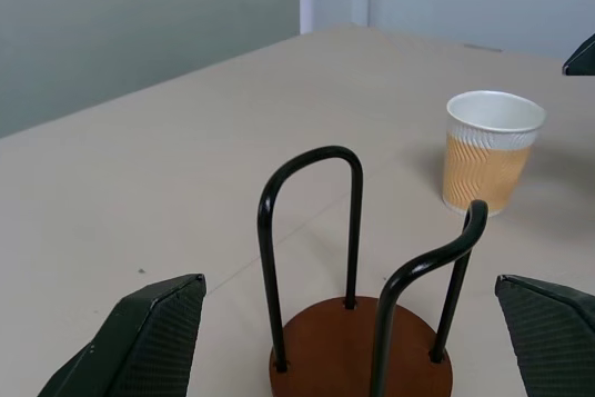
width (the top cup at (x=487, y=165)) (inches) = 2
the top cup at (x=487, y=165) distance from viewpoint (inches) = 13
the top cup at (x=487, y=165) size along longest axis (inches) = 4
